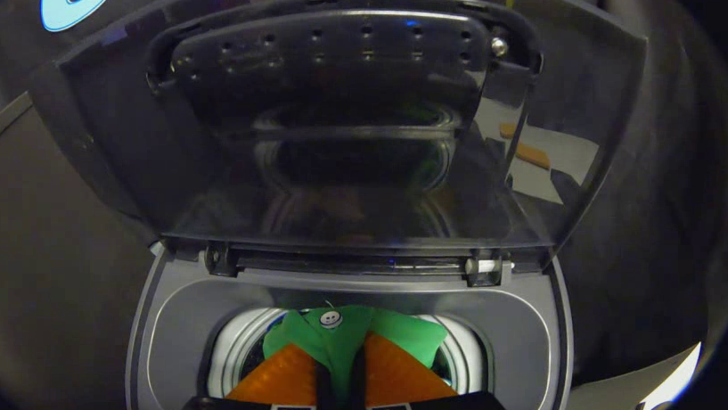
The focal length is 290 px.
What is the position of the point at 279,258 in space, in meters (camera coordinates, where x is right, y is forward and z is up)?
(-0.088, 0.287, -0.064)

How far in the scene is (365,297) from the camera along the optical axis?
266mm

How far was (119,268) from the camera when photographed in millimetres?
231

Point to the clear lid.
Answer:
(345, 115)

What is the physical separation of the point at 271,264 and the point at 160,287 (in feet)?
0.546

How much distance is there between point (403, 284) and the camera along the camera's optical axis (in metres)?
0.267

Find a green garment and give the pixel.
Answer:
[345,333]

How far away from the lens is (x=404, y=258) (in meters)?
0.281

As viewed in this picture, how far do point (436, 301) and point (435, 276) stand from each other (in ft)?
0.100

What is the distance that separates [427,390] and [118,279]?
1.100 ft

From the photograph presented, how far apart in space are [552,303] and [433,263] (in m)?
0.155

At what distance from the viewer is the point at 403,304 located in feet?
0.904

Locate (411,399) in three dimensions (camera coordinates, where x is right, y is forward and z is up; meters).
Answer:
(0.018, 0.077, -0.079)

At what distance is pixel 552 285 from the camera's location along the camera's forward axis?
0.873 ft

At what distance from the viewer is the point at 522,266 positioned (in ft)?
0.942

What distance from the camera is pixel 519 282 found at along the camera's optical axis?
0.899 ft
